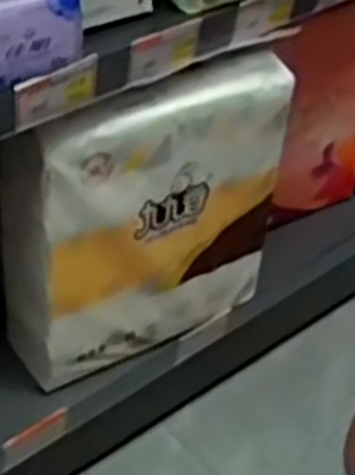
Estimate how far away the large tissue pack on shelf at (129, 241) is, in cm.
88.2
